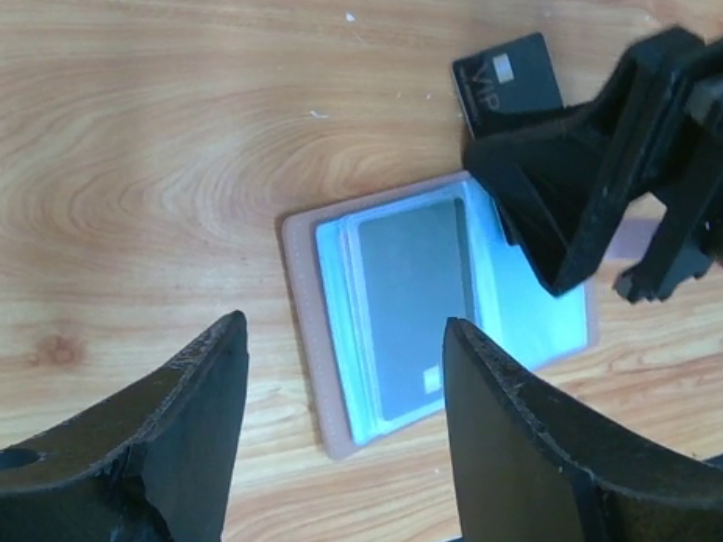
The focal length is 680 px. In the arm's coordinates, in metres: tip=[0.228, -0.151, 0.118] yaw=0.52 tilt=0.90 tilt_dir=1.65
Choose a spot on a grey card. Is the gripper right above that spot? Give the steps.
Grey card: pixel (411, 285)
Spot straight below the gripper: (201, 271)
Gap right in the image ~ 0.085 m
Gap up in the image ~ -0.008 m
Image right, in the arm's axes = (cos(yaw), sin(yaw)) = (cos(0.52), sin(0.52)) = (0.868, 0.497)
Image up, in the arm's axes = (-sin(yaw), cos(yaw)) = (-0.497, 0.868)
Move = gap right * image right + gap up * image up = 0.085 * (0.868, 0.497) + (-0.008) * (-0.497, 0.868) = (0.078, 0.035) m
Goal = tip + move = (0.228, -0.151) + (0.078, 0.035) = (0.306, -0.116) m
Length of the move = sqrt(0.078**2 + 0.035**2) = 0.085 m
Lined up (within 0.02 m)? 0.085 >= 0.02, so no
